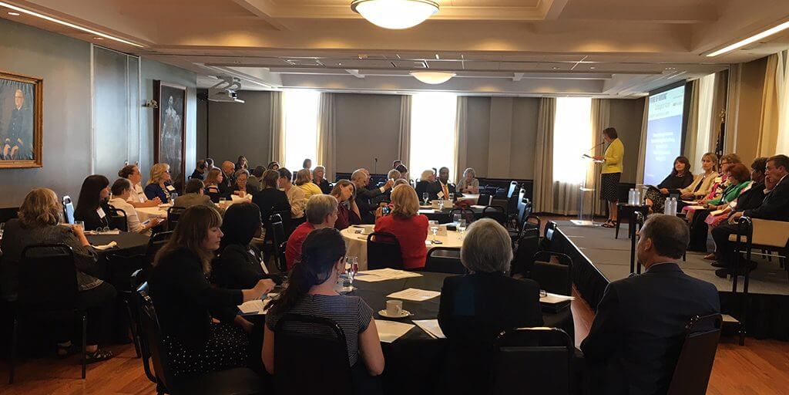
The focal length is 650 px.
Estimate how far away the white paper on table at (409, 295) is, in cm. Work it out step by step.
Endpoints: (386, 297), (440, 292)
Actual size ≈ 31.8 cm
Apparent size = √((440 - 386)² + (297 - 292)²) = 54 px
Distance = focal length · actual size / apparent size = 650 · 31.8 / 54 = 382.8 cm
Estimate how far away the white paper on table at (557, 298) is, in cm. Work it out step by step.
Endpoints: (539, 295), (573, 300)
Actual size ≈ 19.2 cm
Apparent size = √((573 - 539)² + (300 - 295)²) = 34 px
Distance = focal length · actual size / apparent size = 650 · 19.2 / 34 = 367.1 cm
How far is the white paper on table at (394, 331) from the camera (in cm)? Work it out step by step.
Endpoints: (374, 321), (414, 326)
Actual size ≈ 19.3 cm
Apparent size = √((414 - 374)² + (326 - 321)²) = 40 px
Distance = focal length · actual size / apparent size = 650 · 19.3 / 40 = 313.6 cm
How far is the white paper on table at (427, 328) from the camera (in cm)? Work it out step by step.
Endpoints: (411, 321), (446, 337)
Actual size ≈ 18.4 cm
Apparent size = √((446 - 411)² + (337 - 321)²) = 38 px
Distance = focal length · actual size / apparent size = 650 · 18.4 / 38 = 314.7 cm
